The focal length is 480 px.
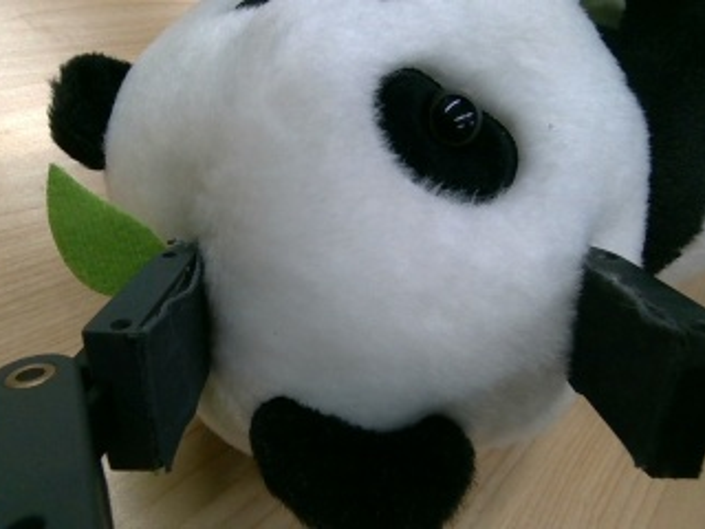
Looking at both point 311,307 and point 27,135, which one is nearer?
point 311,307

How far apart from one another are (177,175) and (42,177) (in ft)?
0.346

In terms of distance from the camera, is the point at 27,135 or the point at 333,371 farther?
the point at 27,135

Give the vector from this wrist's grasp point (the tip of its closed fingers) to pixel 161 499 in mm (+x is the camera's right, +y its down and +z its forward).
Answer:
(-52, 55, 3)

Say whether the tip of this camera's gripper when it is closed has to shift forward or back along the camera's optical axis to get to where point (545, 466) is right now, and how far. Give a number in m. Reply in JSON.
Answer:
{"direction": "forward", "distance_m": 0.044}

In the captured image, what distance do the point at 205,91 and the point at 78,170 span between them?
0.349 ft

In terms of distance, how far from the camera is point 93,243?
9.2cm

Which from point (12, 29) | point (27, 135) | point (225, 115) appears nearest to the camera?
point (225, 115)

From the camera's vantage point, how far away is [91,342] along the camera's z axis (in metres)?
0.062

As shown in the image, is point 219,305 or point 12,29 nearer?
point 219,305

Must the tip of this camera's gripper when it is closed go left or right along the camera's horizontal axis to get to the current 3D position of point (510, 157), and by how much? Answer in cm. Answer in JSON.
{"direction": "right", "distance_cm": 2.2}

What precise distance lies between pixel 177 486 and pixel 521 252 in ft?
0.327

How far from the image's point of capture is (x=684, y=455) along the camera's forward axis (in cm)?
6.6

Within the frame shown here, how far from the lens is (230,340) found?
82mm

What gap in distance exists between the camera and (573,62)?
8.7 centimetres

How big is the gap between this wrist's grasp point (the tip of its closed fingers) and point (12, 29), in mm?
216

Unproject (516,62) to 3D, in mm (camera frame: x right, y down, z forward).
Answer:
(28, -35, 84)

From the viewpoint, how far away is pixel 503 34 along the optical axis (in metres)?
0.085

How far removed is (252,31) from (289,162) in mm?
28

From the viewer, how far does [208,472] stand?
0.399 feet

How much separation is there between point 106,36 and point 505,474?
25.7 cm

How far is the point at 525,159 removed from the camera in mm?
85

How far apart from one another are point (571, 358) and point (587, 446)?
10.6 cm

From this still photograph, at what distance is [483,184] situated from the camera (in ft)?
0.267

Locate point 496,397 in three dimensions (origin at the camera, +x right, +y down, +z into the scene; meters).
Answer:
(0.023, 0.021, 0.078)

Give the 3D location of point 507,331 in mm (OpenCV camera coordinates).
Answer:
(24, 10, 74)

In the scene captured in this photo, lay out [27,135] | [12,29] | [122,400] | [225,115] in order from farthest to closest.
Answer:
1. [12,29]
2. [27,135]
3. [225,115]
4. [122,400]
